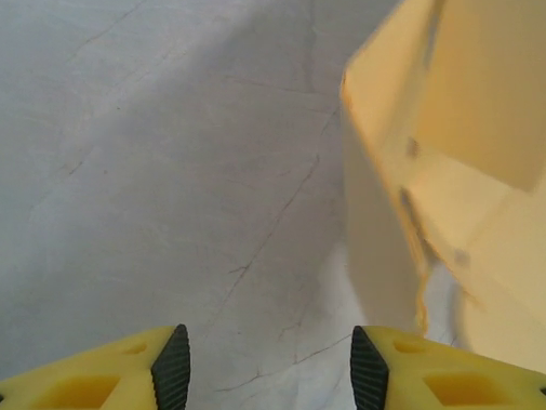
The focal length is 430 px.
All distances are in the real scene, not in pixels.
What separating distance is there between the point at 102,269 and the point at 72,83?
0.282 ft

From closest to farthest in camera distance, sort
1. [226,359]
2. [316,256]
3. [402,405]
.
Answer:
[402,405] < [226,359] < [316,256]

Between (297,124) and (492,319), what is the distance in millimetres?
116

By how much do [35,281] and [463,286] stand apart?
168mm

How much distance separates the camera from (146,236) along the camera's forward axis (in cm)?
16.5

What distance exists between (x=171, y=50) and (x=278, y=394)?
15.8 centimetres

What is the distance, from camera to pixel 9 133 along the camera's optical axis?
17.1cm

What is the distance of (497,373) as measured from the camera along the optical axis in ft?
0.224

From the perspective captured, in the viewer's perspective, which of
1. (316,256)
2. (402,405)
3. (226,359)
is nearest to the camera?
(402,405)

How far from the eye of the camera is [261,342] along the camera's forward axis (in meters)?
0.159

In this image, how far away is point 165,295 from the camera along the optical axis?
15.9 centimetres

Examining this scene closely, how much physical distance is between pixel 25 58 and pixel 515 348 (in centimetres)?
24.1

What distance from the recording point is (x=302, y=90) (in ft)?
0.673

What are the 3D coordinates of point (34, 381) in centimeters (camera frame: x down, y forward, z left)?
(2.8, 6.6, 3.8)

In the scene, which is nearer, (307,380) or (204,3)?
(307,380)

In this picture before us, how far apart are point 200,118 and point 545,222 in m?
0.163

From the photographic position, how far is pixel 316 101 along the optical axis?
0.670 ft

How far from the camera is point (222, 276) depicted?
165 millimetres

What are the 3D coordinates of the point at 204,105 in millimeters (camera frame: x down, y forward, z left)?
(-46, 192, 31)

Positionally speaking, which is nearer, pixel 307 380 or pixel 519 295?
pixel 307 380

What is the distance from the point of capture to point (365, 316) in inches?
6.66

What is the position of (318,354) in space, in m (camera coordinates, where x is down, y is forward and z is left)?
(0.056, 0.161, -0.017)

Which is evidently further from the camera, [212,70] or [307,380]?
[212,70]
